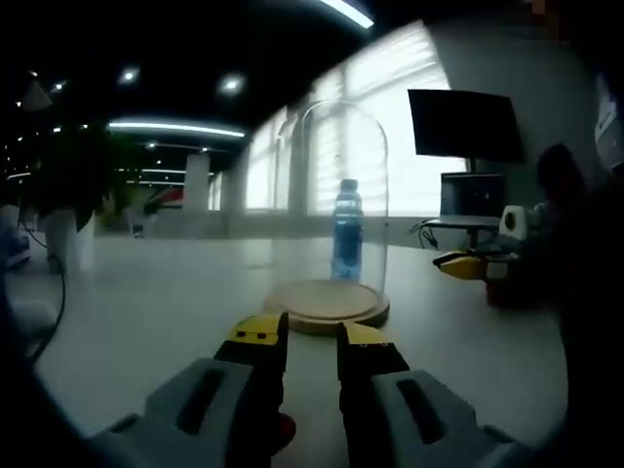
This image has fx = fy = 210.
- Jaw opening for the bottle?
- 3.3 centimetres.
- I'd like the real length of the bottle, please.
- 12.3 centimetres.
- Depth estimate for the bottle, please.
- 24.7 centimetres.
